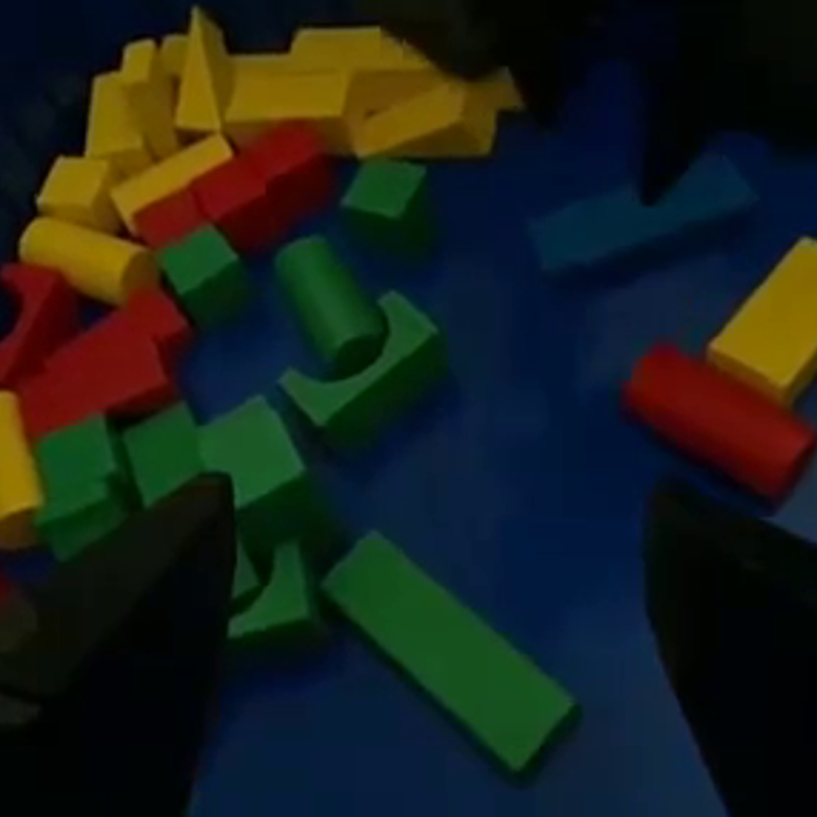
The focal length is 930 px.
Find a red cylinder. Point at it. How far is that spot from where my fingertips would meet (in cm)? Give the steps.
Where the fingertips would meet: pixel (449, 514), depth ≈ 11.0 cm
Red cylinder: pixel (718, 415), depth ≈ 32.0 cm
Forward = object depth - fingertip depth = 32.0 - 11.0 = 21.0 cm
Right of the fingertips ≈ 11.3 cm
Down from the fingertips ≈ 0.3 cm
Total distance = √(forward² + right² + down²) = √(21.0² + 11.3² + 0.3²) = 23.8 cm
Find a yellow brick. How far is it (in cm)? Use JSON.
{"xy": [789, 321], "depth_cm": 32.8}
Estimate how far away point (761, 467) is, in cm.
31.0
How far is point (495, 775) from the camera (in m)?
0.297
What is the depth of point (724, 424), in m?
0.318
